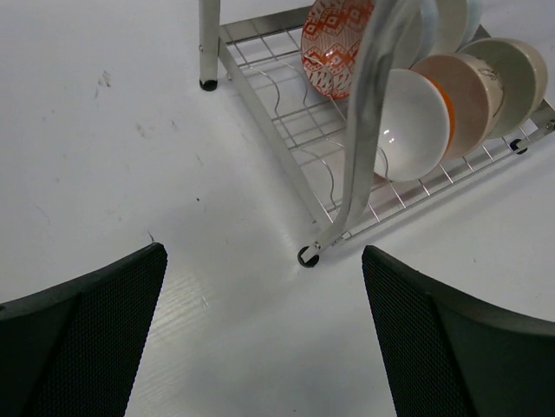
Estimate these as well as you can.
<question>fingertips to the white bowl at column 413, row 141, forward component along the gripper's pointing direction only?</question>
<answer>20 cm</answer>
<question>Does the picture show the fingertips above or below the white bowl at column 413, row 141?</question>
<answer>below</answer>
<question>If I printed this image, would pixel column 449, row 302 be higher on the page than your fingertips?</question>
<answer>no</answer>
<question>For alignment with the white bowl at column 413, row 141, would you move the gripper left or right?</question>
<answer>right</answer>
